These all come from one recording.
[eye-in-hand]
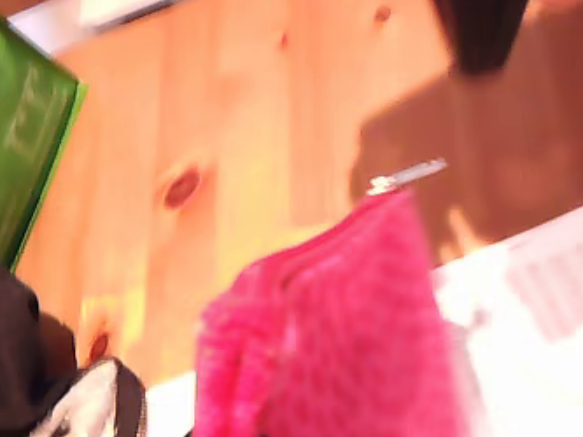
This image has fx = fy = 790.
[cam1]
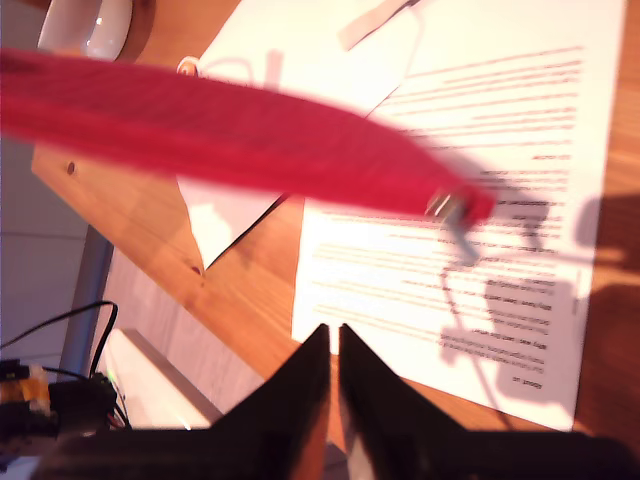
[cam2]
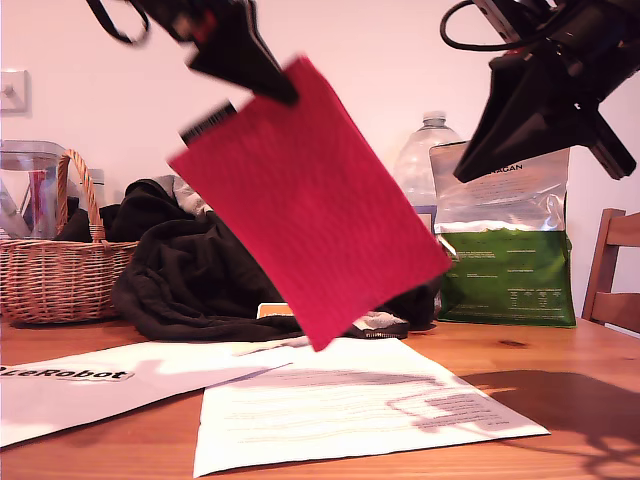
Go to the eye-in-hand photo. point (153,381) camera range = 427 millimetres
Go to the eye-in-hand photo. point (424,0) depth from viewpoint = 474 millimetres
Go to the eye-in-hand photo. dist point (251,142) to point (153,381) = 154 millimetres
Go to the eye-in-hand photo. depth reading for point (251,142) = 478 millimetres
